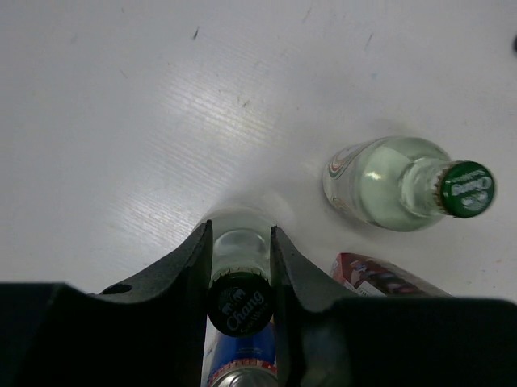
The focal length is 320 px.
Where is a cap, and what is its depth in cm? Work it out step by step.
Location: (239, 308)
Edges: (240, 268), (240, 336)
Apparent size = 336 − 268 = 68 px
Physical size ≈ 2.7 cm
Depth = focal length × physical size ÷ apparent size = 320 × 2.7 ÷ 68 = 12.7 cm
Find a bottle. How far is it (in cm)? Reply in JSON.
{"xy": [397, 183], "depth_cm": 17.9}
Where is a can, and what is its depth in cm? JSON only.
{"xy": [243, 360], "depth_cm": 19.0}
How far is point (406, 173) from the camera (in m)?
0.174
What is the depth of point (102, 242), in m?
0.306
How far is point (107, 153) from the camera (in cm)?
30.0
